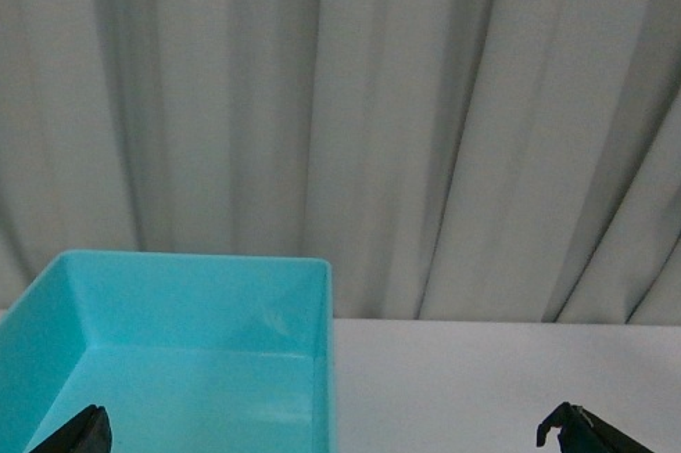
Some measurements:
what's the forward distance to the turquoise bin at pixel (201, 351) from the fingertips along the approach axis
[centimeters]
35.3 centimeters
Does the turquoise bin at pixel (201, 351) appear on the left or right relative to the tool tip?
left
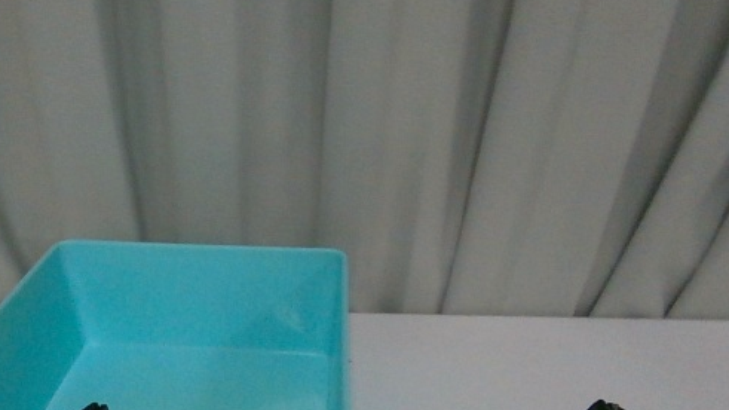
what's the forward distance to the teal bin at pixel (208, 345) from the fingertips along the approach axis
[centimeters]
35.0 centimeters
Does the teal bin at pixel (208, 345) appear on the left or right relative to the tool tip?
left
